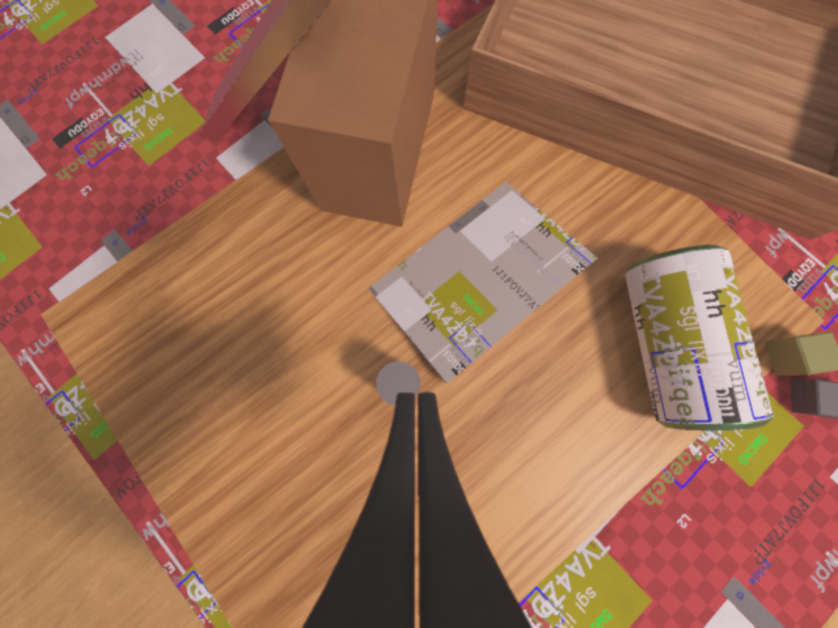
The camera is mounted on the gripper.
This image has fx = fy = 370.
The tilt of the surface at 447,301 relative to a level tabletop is 12 deg.
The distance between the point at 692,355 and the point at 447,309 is 17 cm.
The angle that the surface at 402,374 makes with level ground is 0 deg.
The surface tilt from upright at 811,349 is 89 deg.
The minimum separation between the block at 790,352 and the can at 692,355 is 5 cm.
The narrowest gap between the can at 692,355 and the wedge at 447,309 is 2 cm.
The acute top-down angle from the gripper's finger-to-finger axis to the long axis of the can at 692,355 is 85 deg.
